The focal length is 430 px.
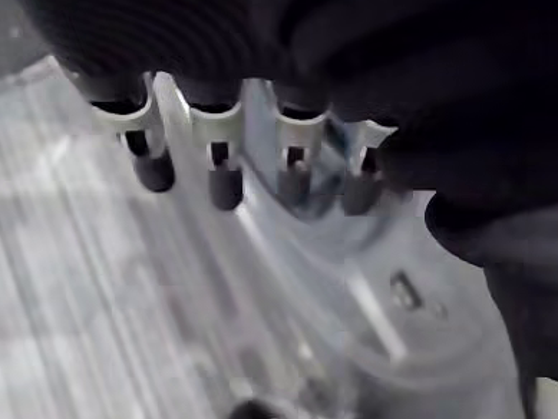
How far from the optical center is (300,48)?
0.217 ft

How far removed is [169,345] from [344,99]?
1.919ft

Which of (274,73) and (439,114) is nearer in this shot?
(439,114)

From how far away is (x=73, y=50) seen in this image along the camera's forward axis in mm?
91

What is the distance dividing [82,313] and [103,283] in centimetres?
5.2

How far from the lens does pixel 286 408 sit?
0.561 metres

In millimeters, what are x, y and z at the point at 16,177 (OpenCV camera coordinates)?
(-413, -49, 686)

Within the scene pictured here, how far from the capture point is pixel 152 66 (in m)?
0.096

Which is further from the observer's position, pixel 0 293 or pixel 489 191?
pixel 0 293

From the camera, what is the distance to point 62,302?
2.008ft

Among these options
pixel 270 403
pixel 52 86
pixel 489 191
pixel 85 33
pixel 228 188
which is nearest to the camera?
pixel 489 191

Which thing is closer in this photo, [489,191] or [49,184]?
[489,191]

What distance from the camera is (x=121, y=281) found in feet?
2.052

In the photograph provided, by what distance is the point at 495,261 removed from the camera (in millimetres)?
61

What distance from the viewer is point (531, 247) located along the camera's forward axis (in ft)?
0.182

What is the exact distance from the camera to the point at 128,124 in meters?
0.130

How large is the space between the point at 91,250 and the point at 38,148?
0.649 feet

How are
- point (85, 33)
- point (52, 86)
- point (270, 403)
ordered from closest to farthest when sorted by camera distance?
point (85, 33), point (270, 403), point (52, 86)

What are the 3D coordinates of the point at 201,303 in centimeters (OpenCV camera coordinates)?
(-11.3, 13.7, 61.5)

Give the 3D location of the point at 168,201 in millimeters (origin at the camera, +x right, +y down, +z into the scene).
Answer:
(-172, -11, 676)

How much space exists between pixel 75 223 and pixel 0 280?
0.444ft

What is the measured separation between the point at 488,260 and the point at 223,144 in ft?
0.342

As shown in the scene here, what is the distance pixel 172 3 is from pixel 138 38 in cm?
1.4
